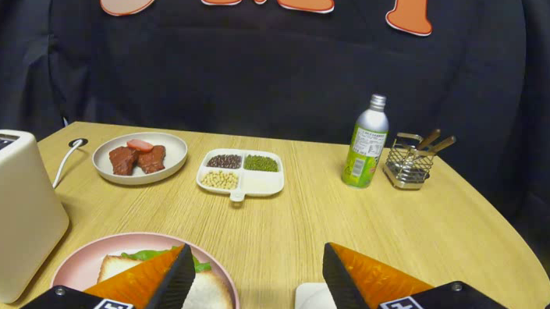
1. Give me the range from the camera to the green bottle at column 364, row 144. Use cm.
Its depth is about 46.2cm.
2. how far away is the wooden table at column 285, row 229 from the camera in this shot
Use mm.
Close to 379mm.
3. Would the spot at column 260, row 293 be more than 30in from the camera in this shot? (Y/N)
N
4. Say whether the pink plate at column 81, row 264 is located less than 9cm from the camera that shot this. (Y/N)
N
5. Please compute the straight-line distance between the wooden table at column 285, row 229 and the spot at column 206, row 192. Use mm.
About 166mm apart.
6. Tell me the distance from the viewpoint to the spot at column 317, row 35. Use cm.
It's about 64.3cm away.
